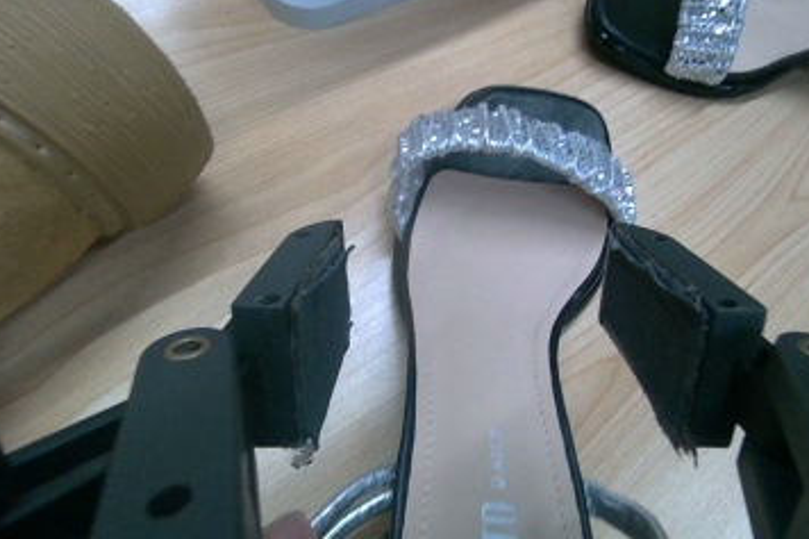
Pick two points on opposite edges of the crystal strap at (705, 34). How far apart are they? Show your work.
Actual span: about 2.9 cm
Opposite edges: (677, 28), (737, 42)
Span in pixels = sqrt((737 - 677)^2 + (42 - 28)^2) = 62 px
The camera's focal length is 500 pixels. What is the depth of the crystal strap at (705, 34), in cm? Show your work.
Distance = focal length * actual span / span in pixels = 500 * 2.9 / 62 = 23.4 cm
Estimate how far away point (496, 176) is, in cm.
20.7
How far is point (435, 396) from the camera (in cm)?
14.2
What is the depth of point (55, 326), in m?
0.167
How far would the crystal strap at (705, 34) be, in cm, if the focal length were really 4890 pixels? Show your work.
Distance = focal length * actual span / span in pixels = 4890 * 2.9 / 62 = 228.7 cm
